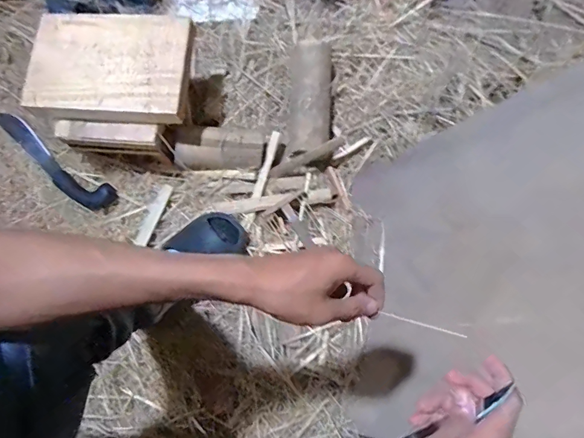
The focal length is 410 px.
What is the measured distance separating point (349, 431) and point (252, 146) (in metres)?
0.556

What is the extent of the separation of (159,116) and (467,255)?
1.777 ft

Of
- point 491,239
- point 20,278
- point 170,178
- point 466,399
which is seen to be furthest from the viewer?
point 170,178

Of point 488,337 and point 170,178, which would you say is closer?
point 488,337

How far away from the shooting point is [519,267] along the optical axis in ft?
1.778

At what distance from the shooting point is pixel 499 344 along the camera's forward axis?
1.752 feet

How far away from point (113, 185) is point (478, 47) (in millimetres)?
798

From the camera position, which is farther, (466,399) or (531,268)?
(531,268)

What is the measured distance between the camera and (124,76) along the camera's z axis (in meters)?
0.696

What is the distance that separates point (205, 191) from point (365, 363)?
44.3cm

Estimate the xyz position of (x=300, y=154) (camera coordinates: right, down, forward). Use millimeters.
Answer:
(15, -128, 809)

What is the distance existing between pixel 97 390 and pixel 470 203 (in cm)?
71.0

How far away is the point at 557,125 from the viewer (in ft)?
1.762

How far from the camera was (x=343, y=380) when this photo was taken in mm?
728

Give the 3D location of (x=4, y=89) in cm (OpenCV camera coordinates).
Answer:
(-62.4, -28.1, 85.2)

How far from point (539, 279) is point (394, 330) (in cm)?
23.4

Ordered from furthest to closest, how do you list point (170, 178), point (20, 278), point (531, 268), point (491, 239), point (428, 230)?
point (170, 178), point (428, 230), point (491, 239), point (531, 268), point (20, 278)

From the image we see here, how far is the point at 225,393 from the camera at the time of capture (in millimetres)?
738

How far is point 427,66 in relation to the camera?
818mm

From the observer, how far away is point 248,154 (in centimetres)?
80.5

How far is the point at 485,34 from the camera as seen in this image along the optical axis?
86.7 cm

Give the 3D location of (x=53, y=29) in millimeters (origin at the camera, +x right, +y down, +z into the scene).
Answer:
(-424, -336, 701)

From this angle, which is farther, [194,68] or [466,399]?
[194,68]
